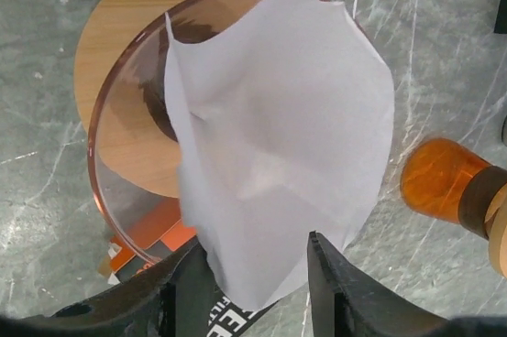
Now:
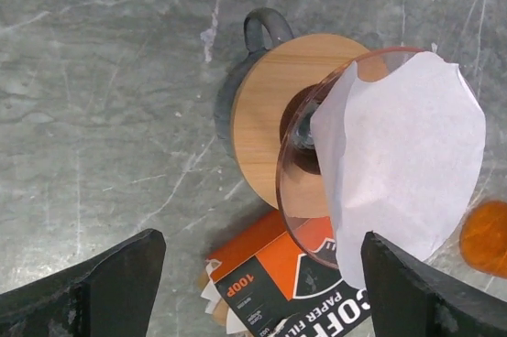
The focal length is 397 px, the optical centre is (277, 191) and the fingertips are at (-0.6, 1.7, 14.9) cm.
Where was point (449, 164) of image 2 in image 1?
[351, 137]
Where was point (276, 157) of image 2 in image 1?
[145, 133]
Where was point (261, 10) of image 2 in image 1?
out of view
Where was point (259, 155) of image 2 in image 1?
[120, 133]
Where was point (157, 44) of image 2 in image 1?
out of view
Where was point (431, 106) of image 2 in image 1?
[322, 63]
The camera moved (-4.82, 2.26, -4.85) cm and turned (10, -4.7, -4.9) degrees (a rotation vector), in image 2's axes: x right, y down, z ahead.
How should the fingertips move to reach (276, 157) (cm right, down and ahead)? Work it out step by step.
In image 1: (145, 133)
Lens distortion: small
With the camera's turn undone = (145, 133) rotated by (-10, 4.7, 4.9) degrees = (184, 194)
Disparity in x = 184 - 276 = -92 px
Pixels from centre = 184 - 277 = -93 px
Depth = (focal length * move right - pixels from centre * move ahead) / disparity = (397 * (-4.82) - (-93) * (-4.85)) / (-92) = (-1913.54 - 451.05) / (-92) = -2364.59 / (-92) = 25.7 cm
Right of the camera = (x - centre x) * depth / focal length = (276 - 277) * 25.7 / 397 = -0.1 cm
Down from the camera = (y - centre y) * depth / focal length = (157 - 191) * 25.7 / 397 = -2.2 cm
Offset = (right, down, depth) - fingertips = (-0.1, -2.2, 25.7) - (-0.6, 1.7, 14.9) = (0.5, -3.9, 10.8) cm
Between the fingers? no
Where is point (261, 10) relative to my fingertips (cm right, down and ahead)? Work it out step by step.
In image 1: out of view, so can't triangulate
Depth by eye: about 27.4 cm
Right of the camera = (x - centre x) * depth / focal length = (261 - 277) * 27.4 / 397 = -1.1 cm
Down from the camera = (y - centre y) * depth / focal length = (10 - 191) * 27.4 / 397 = -12.5 cm
Offset = (right, down, depth) - fingertips = (-1.1, -12.5, 27.4) - (-0.6, 1.7, 14.9) = (-0.5, -14.2, 12.5) cm
Between the fingers? no
